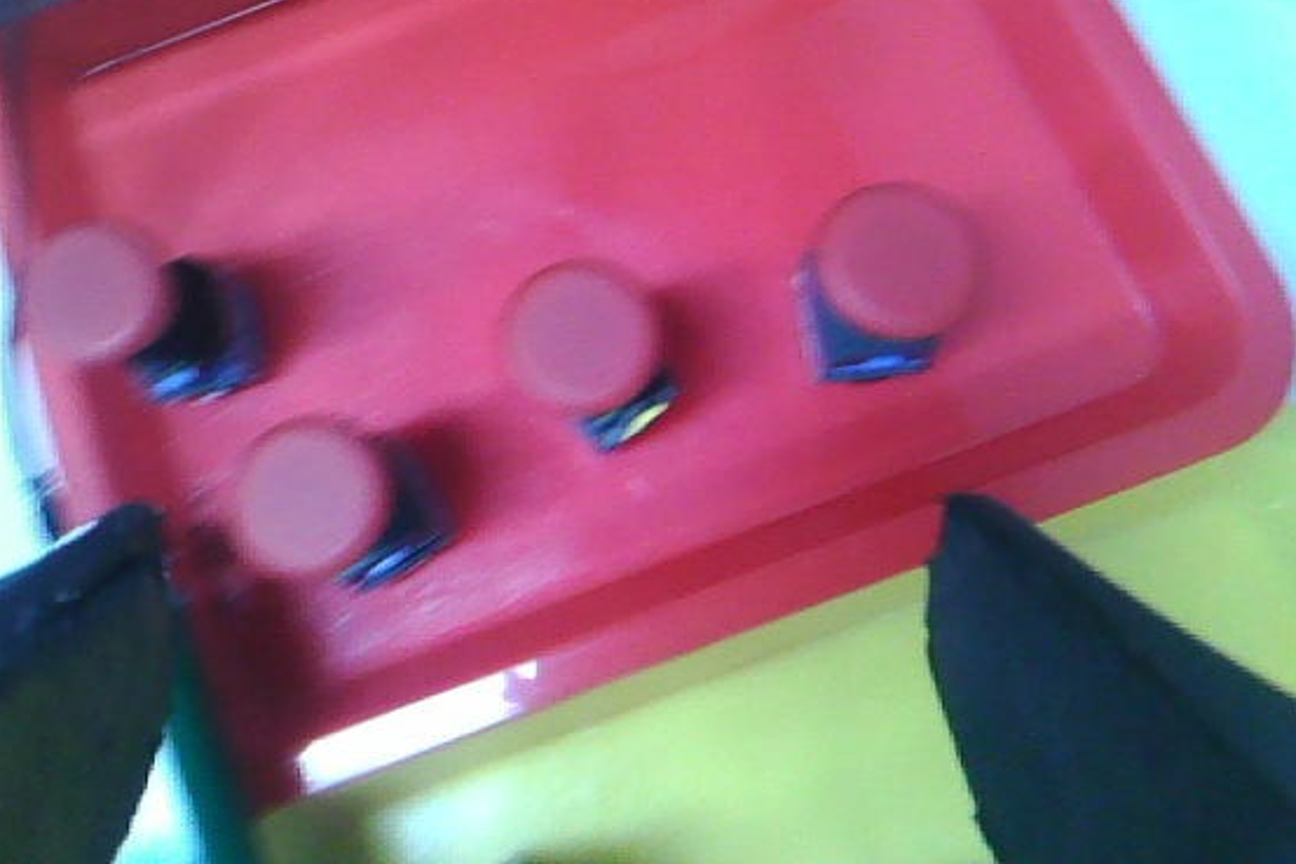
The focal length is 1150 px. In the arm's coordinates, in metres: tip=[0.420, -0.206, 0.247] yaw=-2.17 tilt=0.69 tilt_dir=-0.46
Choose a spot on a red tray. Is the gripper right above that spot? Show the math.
Red tray: pixel (526, 97)
Going straight down, the gripper lands at: (661, 633)
Error right in the picture: about -0.036 m
Error up in the picture: about 0.166 m
Picture right, in the arm's axes = (cos(yaw), sin(yaw)) = (cos(-2.17), sin(-2.17)) = (-0.564, -0.826)
Picture up, in the arm's axes = (-sin(yaw), cos(yaw)) = (0.826, -0.564)
Move = error right * picture right + error up * picture up = -0.036 * (-0.564, -0.826) + 0.166 * (0.826, -0.564) = (0.157, -0.064) m
Target = tip + move = (0.420, -0.206) + (0.157, -0.064) = (0.577, -0.270) m
Length of the move = sqrt(0.157^2 + (-0.064)^2) = 0.170 m
Lined up (within 0.02 m)? 0.170 >= 0.02, so no
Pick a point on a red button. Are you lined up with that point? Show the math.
Red button: pixel (896, 249)
Going straight down, the gripper lands at: (661, 633)
Error right in the picture: about 0.061 m
Error up in the picture: about 0.083 m
Picture right, in the arm's axes = (cos(yaw), sin(yaw)) = (cos(-2.17), sin(-2.17)) = (-0.564, -0.826)
Picture up, in the arm's axes = (-sin(yaw), cos(yaw)) = (0.826, -0.564)
Move = error right * picture right + error up * picture up = 0.061 * (-0.564, -0.826) + 0.083 * (0.826, -0.564) = (0.034, -0.097) m
Target = tip + move = (0.420, -0.206) + (0.034, -0.097) = (0.454, -0.303) m
Length of the move = sqrt(0.034^2 + (-0.097)^2) = 0.103 m
Lined up (within 0.02 m)? 0.103 >= 0.02, so no
